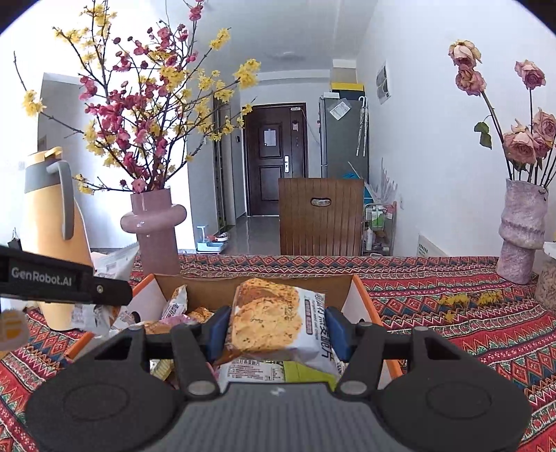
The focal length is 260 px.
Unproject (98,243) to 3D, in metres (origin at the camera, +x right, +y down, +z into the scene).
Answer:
(-2.533, -0.099, 3.005)

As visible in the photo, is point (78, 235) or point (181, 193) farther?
point (181, 193)

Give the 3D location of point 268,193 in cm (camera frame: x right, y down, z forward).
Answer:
(-17.9, -106.9, 471.4)

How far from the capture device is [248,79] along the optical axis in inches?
12.09

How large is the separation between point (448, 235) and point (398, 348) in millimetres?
1242

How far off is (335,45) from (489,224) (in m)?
3.100

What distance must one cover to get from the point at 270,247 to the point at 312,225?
199.1 centimetres

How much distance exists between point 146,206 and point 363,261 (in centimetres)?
49.9

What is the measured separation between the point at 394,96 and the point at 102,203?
346.6cm

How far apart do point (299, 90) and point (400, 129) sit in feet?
9.993

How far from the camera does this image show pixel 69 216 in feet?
0.955

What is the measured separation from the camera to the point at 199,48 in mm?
2301

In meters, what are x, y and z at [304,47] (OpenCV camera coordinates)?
(0.351, -2.741, 2.671)

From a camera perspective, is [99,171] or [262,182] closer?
[99,171]

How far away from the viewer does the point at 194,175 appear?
9.070ft

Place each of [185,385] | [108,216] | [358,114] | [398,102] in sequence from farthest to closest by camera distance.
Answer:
[108,216] > [358,114] > [398,102] > [185,385]

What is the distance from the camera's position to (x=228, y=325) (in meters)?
0.120

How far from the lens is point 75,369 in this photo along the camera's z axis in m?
0.050

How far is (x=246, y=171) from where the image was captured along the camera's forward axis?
461.2cm

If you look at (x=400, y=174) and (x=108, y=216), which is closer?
(x=400, y=174)

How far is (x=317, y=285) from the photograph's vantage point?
37.2 cm

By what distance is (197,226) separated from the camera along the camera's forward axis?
291.4 centimetres

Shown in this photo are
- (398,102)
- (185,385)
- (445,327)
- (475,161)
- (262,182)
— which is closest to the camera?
(185,385)
